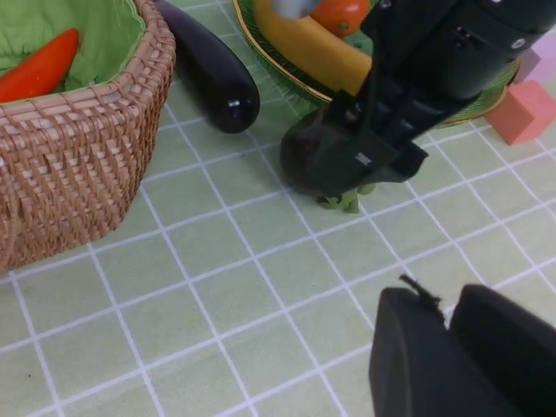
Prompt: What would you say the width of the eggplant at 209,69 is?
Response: 3.7 centimetres.

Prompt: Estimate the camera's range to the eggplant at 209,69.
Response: 46.4 centimetres.

